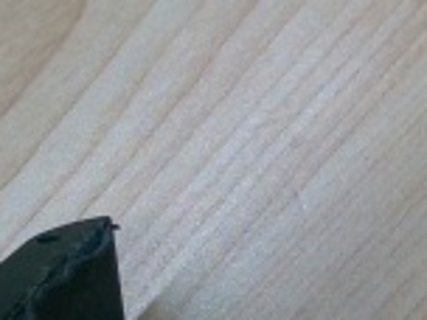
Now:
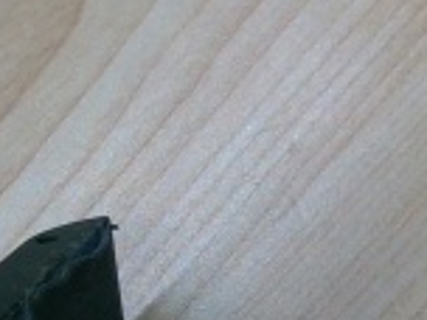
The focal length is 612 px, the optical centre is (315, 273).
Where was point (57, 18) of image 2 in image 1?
[61, 12]
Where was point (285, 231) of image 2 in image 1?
[286, 223]
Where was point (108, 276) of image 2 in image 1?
on the gripper
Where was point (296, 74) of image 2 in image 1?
[298, 68]
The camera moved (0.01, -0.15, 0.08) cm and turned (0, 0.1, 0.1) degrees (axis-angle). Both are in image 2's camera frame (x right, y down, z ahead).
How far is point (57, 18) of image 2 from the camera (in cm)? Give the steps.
In image 1: (61, 12)
Lens distortion: small
Without the rotation = (61, 12) rotated by (0, -0.1, -0.1) degrees = (59, 12)
Disparity in y = 12 - 18 = -6 px, too small to triangulate
Depth ≈ 13.1 cm
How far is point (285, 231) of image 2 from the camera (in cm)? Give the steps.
In image 1: (286, 223)
Lens distortion: small
Without the rotation = (286, 223) rotated by (0, -0.1, -0.1) degrees = (285, 223)
Disparity in y = 223 - 231 = -8 px, too small to triangulate
Depth ≈ 10.9 cm
